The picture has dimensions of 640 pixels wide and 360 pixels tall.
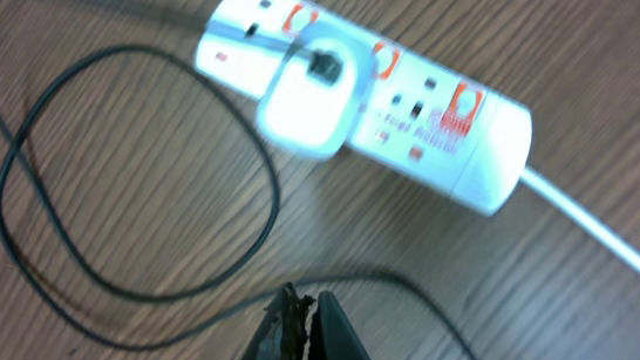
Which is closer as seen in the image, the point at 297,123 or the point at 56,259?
the point at 297,123

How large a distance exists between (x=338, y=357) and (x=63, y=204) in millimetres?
288

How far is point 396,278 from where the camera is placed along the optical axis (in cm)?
26.5

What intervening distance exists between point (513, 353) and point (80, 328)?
1.036 ft

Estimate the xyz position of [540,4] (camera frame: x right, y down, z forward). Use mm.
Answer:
(141, -112, 239)

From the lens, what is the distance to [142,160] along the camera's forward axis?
0.270 meters

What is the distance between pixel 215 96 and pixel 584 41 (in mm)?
243

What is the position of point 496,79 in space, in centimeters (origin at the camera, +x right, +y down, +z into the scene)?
(11.4, -6.5, 24.5)

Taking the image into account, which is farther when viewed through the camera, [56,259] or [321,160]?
[56,259]

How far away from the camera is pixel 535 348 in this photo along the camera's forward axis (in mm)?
262

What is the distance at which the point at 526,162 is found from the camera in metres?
0.249

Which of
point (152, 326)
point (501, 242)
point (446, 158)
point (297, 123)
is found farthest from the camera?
point (152, 326)

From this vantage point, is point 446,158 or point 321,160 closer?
point 446,158

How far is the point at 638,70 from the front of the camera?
0.239 m

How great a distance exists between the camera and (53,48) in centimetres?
26.7

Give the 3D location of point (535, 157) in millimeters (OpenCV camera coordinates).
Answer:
(140, -15, 248)

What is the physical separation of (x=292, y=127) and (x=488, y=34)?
14.3 cm

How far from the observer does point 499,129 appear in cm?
22.4

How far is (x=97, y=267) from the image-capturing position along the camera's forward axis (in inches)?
11.05

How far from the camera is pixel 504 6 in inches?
9.44

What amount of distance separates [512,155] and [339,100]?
110 mm

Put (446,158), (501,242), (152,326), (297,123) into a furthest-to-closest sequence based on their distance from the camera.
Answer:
1. (152,326)
2. (501,242)
3. (446,158)
4. (297,123)

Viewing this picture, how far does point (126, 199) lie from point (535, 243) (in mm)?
286
